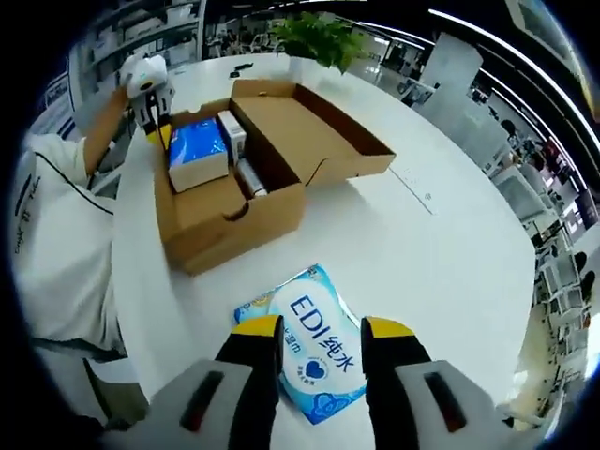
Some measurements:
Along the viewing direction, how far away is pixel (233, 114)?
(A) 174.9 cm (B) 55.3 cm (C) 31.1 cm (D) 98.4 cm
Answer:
(C) 31.1 cm
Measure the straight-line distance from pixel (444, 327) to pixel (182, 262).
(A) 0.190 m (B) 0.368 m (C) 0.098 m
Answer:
(B) 0.368 m
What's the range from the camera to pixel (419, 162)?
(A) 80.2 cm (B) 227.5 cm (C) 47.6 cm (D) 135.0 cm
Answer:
(C) 47.6 cm
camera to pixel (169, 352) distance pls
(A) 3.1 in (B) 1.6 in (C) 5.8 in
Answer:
(C) 5.8 in
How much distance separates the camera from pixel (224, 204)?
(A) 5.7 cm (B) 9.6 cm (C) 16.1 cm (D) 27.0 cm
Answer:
(D) 27.0 cm
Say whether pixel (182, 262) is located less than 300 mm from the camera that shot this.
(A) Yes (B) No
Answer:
(A) Yes
